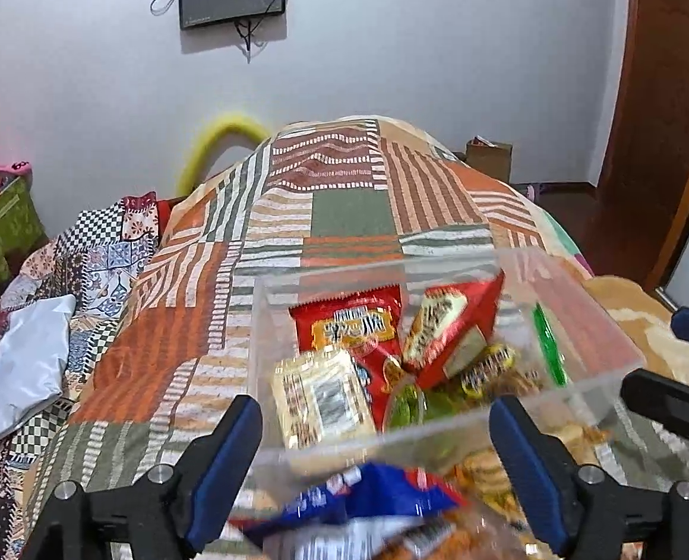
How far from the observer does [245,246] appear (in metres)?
0.45

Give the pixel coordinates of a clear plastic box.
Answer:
(585,338)

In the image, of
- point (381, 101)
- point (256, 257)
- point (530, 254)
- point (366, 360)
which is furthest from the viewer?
point (381, 101)

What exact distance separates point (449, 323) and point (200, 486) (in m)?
0.17

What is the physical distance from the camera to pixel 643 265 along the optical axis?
4.555 ft

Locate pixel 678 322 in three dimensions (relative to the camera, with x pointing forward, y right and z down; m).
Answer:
(0.131, 0.175, 0.019)

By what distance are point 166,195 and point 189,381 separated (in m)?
1.41

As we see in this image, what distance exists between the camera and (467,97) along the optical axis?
1.52m

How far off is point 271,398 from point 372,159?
46.6 cm

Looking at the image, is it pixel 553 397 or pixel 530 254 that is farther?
pixel 530 254

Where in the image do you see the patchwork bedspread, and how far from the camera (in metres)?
(318, 201), 0.511 metres

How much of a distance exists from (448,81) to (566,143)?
0.91 meters

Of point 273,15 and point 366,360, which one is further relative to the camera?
point 273,15

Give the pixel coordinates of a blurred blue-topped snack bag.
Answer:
(377, 522)

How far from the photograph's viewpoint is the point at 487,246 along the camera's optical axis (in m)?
0.43

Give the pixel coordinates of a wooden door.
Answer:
(674,70)

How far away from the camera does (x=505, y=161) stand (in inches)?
54.25

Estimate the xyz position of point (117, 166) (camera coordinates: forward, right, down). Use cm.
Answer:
(130.7, -98.7, -50.1)

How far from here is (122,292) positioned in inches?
30.13

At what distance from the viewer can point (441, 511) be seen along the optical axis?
127 millimetres

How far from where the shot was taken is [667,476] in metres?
0.15

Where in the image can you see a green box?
(3, 225)
